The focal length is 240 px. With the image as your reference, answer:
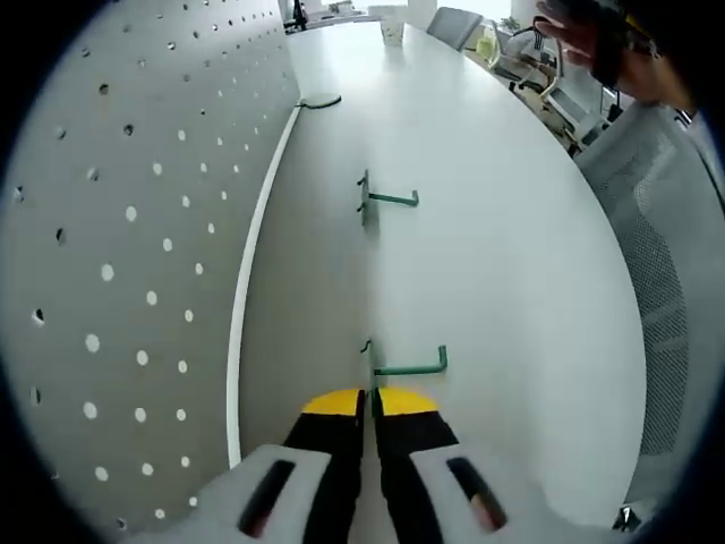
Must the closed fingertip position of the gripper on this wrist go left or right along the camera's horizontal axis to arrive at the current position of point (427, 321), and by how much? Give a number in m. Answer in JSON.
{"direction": "right", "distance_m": 0.039}

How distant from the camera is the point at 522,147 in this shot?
0.198 m

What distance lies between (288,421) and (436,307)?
11.1 cm

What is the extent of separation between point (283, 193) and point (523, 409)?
240 mm

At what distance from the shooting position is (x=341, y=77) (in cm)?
30.4

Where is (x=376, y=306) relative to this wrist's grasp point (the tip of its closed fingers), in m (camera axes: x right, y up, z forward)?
(0.009, 0.033, 0.017)

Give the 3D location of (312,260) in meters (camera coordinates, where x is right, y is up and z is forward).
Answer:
(-0.036, 0.011, 0.158)

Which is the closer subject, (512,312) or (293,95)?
(512,312)

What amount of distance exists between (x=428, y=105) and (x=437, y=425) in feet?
1.044

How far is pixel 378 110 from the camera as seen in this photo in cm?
23.6

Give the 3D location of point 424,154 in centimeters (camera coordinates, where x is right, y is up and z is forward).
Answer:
(5.3, 11.1, 19.4)

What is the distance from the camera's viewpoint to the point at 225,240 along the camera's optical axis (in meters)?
0.132

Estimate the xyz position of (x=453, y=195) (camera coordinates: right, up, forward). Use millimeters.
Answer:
(69, 64, 172)

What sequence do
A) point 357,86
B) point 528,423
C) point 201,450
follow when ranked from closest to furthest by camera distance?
point 201,450 < point 528,423 < point 357,86

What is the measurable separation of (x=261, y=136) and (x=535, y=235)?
0.795 ft

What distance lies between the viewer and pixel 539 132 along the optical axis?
216 millimetres

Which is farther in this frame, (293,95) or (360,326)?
(293,95)

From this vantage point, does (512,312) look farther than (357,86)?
No

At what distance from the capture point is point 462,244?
6.05 inches

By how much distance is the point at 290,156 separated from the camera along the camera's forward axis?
0.687 ft

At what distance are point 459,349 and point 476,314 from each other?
0.080 ft

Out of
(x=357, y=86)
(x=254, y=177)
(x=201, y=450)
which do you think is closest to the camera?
(x=201, y=450)

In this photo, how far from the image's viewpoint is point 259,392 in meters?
0.124

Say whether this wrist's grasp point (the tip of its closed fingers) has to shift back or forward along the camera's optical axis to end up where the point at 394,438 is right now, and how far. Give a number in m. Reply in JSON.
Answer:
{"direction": "back", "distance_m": 0.062}

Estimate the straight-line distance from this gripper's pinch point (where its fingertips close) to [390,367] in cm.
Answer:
1.6

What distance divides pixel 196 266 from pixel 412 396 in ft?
0.403

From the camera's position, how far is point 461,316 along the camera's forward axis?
0.134 meters
